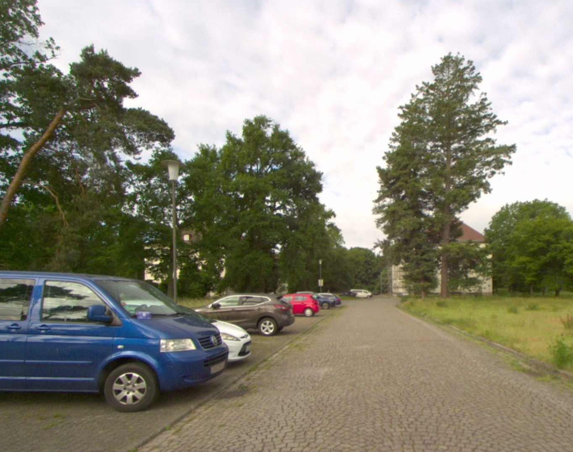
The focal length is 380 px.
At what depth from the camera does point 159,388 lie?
5433 millimetres

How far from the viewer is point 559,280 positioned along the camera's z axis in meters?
42.0

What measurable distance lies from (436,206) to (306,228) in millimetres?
18901

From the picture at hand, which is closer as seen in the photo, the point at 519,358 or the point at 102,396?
the point at 102,396

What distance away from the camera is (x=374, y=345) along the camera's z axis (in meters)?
11.0

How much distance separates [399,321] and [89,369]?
1527cm

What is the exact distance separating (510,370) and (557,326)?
8.44 m

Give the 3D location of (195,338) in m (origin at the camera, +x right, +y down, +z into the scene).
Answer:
(-1.32, 1.75, 6.19)

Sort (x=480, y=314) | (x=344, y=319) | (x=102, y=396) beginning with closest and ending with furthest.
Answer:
(x=102, y=396), (x=480, y=314), (x=344, y=319)

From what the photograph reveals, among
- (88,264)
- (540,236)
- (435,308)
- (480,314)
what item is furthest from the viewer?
(88,264)

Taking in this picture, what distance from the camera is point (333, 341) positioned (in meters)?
12.4

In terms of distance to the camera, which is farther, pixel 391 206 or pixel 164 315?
pixel 391 206

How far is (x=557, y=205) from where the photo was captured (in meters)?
57.7

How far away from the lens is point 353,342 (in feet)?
38.6

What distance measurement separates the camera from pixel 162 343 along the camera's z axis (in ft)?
18.6

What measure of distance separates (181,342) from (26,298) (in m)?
2.04

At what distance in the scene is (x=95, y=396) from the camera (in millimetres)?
5648

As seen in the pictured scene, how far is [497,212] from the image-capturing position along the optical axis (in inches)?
2591

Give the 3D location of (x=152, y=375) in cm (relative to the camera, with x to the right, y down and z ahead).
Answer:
(-173, 204, 547)

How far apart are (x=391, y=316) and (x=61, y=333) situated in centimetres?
1786

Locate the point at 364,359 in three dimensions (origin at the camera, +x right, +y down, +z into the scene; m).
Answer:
(1.91, 3.22, 8.82)

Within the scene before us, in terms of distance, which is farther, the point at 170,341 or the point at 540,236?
the point at 540,236

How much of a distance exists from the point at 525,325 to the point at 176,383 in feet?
45.5
